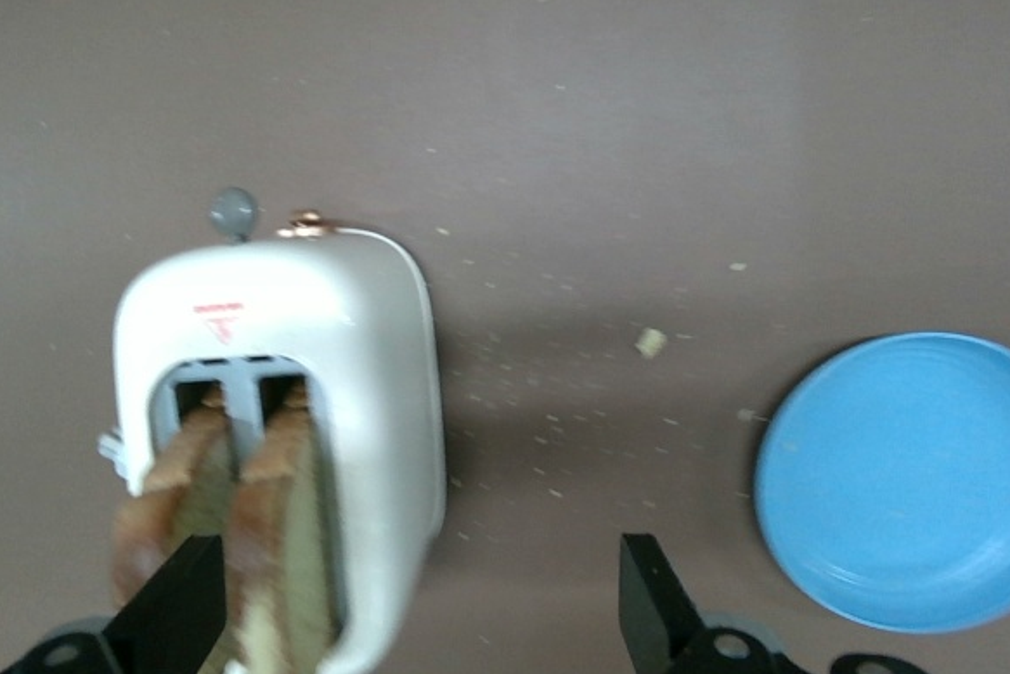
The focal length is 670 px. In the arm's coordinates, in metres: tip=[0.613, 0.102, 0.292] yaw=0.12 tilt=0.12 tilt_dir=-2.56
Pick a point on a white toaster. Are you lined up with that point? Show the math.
White toaster: at (375, 375)
Going straight down, the gripper lands at: (498, 324)
Gap right in the image ≈ -0.048 m
Gap up in the image ≈ 0.004 m
Image right, in the arm's axes = (cos(yaw), sin(yaw)) = (cos(0.12), sin(0.12)) = (0.993, 0.120)
Image up, in the arm's axes = (-sin(yaw), cos(yaw)) = (-0.120, 0.993)
Move = gap right * image right + gap up * image up = -0.048 * (0.993, 0.120) + 0.004 * (-0.120, 0.993) = (-0.048, -0.002) m
New position = tip + move = (0.613, 0.102) + (-0.048, -0.002) = (0.565, 0.100) m
Distance to move = sqrt((-0.048)^2 + (-0.002)^2) = 0.048 m
Lined up (within 0.02 m)? 0.048 >= 0.02, so no
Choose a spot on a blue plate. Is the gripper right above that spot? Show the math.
Blue plate: at (903, 479)
Going straight down, the gripper lands at: (498, 324)
Gap right in the image ≈ 0.267 m
Gap up in the image ≈ -0.102 m
Image right, in the arm's axes = (cos(yaw), sin(yaw)) = (cos(0.12), sin(0.12)) = (0.993, 0.120)
Image up, in the arm's axes = (-sin(yaw), cos(yaw)) = (-0.120, 0.993)
Move = gap right * image right + gap up * image up = 0.267 * (0.993, 0.120) + (-0.102) * (-0.120, 0.993) = (0.277, -0.069) m
New position = tip + move = (0.613, 0.102) + (0.277, -0.069) = (0.890, 0.033) m
Distance to move = sqrt(0.277^2 + (-0.069)^2) = 0.285 m
Lined up (within 0.02 m)? 0.285 >= 0.02, so no
